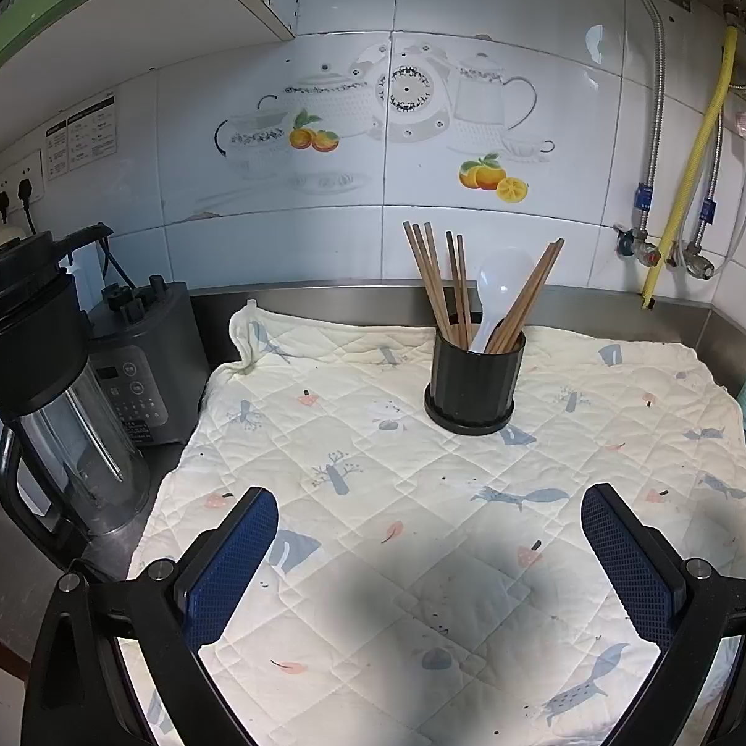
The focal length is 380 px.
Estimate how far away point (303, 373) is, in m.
0.512
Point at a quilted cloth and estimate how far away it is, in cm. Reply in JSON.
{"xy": [431, 599], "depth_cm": 27.6}
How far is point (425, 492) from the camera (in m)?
0.370
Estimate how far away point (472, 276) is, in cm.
54.3
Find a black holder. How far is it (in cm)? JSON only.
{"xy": [469, 393], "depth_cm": 41.3}
